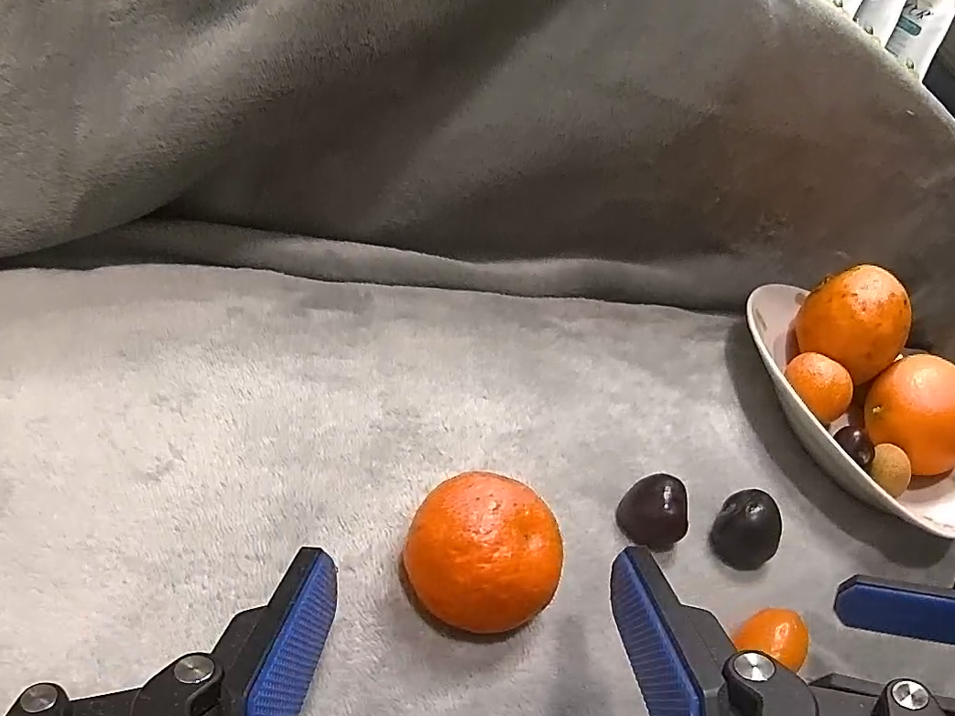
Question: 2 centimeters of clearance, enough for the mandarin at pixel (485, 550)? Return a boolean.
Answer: false

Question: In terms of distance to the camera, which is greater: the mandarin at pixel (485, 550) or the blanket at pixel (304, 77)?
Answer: the blanket

